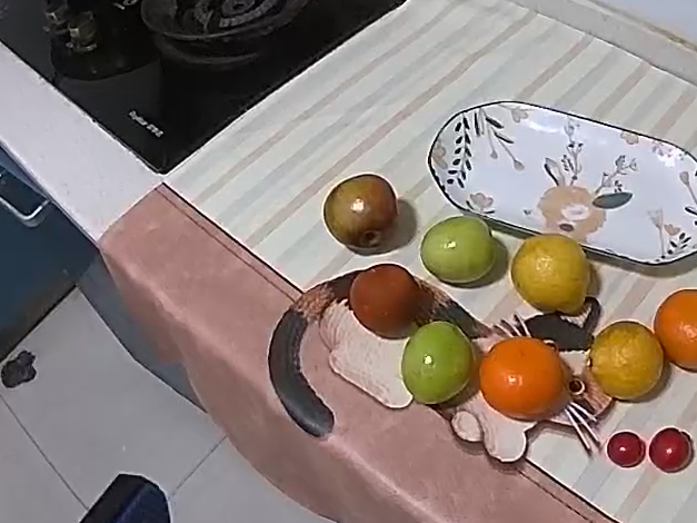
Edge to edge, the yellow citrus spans 6.8 centimeters.
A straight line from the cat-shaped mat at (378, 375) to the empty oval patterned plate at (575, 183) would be 26.6 centimeters long.
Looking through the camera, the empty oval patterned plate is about 64.6 centimeters away.
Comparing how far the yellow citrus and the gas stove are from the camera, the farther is the gas stove.
